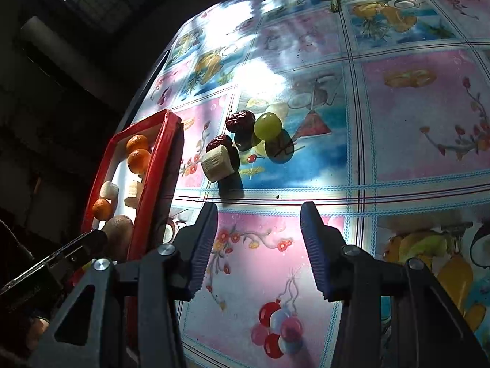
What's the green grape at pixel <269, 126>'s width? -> 0.026 meters.
